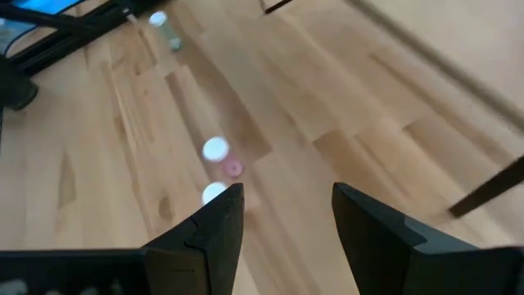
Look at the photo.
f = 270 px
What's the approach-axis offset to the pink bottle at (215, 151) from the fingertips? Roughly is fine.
Approximately 16 centimeters
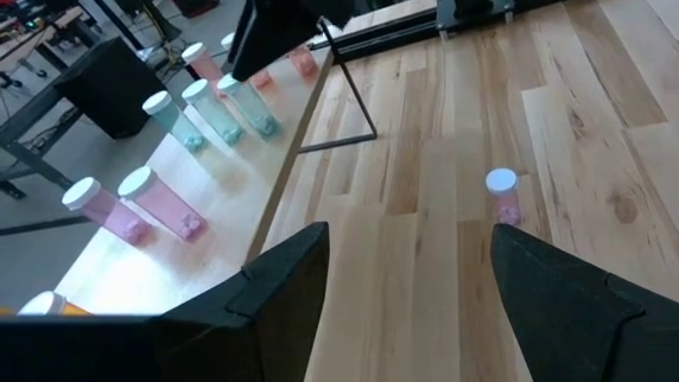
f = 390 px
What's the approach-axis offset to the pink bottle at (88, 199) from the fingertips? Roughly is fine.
Approximately 17 centimeters
